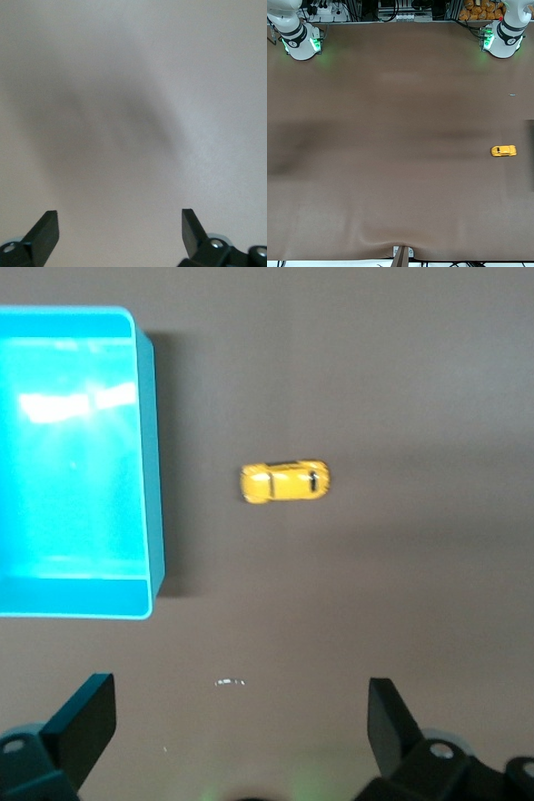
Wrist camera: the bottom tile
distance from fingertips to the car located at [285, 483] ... 38.0 centimeters
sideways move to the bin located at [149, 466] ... 12.6 centimeters to the left
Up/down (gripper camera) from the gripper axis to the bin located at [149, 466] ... up
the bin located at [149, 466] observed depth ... 49.0 centimeters
